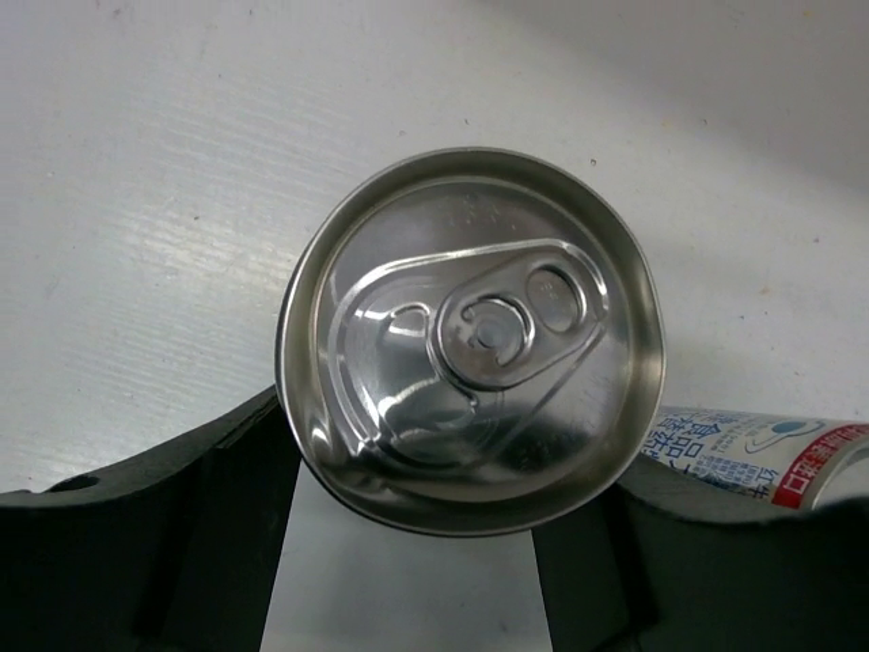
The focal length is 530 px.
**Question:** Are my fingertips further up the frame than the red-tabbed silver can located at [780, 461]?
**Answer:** Yes

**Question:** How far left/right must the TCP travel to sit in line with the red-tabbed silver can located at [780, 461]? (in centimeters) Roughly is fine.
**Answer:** Right: 8 centimetres

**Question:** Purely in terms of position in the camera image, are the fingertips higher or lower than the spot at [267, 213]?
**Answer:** Lower

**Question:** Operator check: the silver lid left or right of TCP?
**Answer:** Right

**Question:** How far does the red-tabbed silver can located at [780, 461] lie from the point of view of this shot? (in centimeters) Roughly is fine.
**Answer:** 11 centimetres

